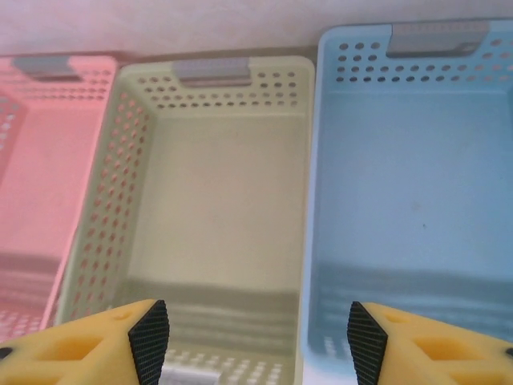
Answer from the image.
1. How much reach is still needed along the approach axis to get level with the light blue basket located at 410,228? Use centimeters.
19.9cm
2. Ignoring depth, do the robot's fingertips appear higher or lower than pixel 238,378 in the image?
Higher
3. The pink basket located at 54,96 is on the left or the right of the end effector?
Left
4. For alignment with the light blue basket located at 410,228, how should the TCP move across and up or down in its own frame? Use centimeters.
15.1cm right, then 9.4cm down
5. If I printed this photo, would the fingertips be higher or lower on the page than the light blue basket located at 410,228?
Lower
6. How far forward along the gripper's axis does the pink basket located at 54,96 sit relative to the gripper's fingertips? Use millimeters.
356mm
